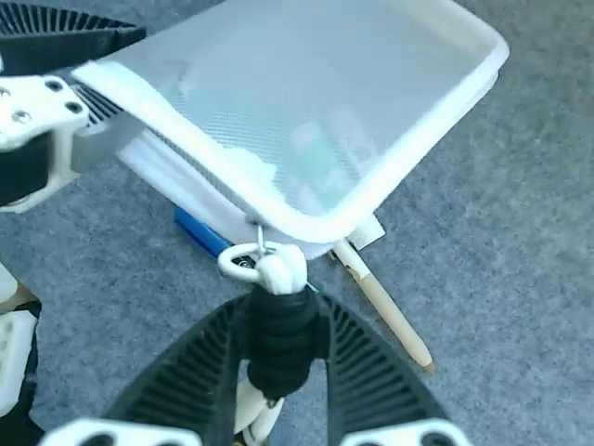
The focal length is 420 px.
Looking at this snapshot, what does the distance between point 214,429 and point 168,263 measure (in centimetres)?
18.8

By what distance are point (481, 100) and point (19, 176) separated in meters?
0.261

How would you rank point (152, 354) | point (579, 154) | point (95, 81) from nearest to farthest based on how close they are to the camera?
point (95, 81)
point (152, 354)
point (579, 154)

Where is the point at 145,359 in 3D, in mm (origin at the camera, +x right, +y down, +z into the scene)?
(-95, 79, 246)

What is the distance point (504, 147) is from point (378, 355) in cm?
22.3

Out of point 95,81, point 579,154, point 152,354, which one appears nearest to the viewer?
point 95,81

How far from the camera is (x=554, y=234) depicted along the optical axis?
10.45 inches

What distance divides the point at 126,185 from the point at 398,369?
0.221 metres

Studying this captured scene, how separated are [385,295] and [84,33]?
201 mm

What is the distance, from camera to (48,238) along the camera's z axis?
0.254 meters

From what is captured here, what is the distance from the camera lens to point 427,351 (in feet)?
0.806

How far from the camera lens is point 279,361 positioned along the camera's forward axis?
11.2cm

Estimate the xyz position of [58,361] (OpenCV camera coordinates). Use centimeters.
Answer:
(-14.4, 8.0, 24.3)

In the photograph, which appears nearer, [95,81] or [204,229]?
[95,81]

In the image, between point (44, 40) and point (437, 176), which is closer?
point (44, 40)

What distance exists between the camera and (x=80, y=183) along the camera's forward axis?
260 millimetres

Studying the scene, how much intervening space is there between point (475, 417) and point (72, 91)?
26.5cm

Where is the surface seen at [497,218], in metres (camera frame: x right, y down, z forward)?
(0.120, -0.003, 0.266)

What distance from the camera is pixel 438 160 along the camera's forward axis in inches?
10.61

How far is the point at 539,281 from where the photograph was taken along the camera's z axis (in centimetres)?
26.0

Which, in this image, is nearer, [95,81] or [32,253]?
[95,81]

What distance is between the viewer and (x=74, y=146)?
15.5 cm

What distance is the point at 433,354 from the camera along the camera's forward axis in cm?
25.2
